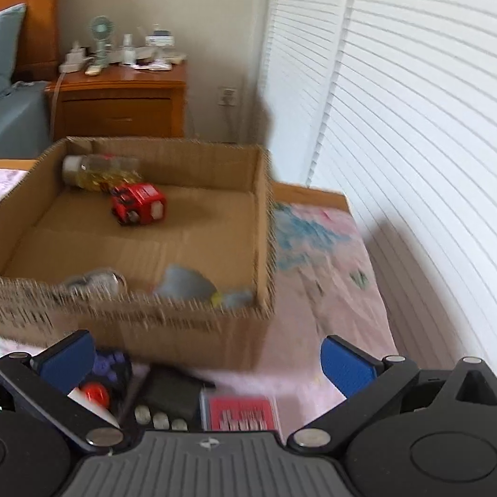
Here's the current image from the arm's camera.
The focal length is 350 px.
Input: If I flick the cardboard box at column 49, row 231 sideways toward whichever left-or-right border of the image is farthest, does it go left or right?
Output: Right
Input: Which one could be packed into the other's tight-fitting case, the cardboard box at column 49, row 231 or the red toy car?
Output: The red toy car
Input: Where, right or left, would the red toy car be in a left-right mirrored copy of the picture?
Output: Right
Input: Would you advise leaving a bigger empty area for the red toy car than for the cardboard box at column 49, row 231 on a desk?
Output: No
Input: If this photo were printed across a two-page spread, which page would the red toy car be on, right or left?
Output: Left
